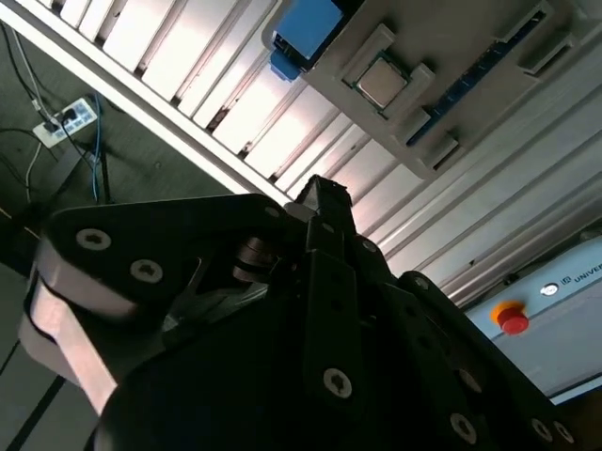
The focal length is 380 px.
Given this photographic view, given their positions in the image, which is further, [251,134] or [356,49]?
[251,134]

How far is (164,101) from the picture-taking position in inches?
13.90

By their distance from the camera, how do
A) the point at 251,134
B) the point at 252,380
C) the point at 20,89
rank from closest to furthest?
the point at 252,380
the point at 251,134
the point at 20,89

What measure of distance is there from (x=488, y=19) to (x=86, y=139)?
1299 mm

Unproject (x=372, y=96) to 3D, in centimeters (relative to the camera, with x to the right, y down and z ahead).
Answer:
(6.4, -11.0, 32.1)

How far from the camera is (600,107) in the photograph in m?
0.34

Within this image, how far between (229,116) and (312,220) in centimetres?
26.7

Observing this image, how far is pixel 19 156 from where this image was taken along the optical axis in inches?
51.51

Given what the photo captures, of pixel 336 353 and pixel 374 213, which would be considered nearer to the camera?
pixel 336 353

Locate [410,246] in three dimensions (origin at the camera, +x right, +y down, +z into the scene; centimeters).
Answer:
(12.7, 2.6, 42.5)

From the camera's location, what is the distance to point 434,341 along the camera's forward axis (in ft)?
0.28

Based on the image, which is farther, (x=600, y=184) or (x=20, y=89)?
(x=20, y=89)

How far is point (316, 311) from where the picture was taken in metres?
0.08

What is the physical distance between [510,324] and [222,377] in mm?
420

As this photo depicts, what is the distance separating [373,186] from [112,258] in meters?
0.34

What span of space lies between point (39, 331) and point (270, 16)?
0.31m

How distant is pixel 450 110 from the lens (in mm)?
312

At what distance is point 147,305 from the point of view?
7.0 centimetres

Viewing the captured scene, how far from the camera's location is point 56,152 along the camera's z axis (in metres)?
1.28

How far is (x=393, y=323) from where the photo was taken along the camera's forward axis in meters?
0.09

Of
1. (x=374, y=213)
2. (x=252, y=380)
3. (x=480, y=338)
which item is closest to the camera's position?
(x=252, y=380)

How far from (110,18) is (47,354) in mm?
337

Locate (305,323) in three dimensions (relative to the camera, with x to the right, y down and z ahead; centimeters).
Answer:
(0.1, 2.0, 7.5)
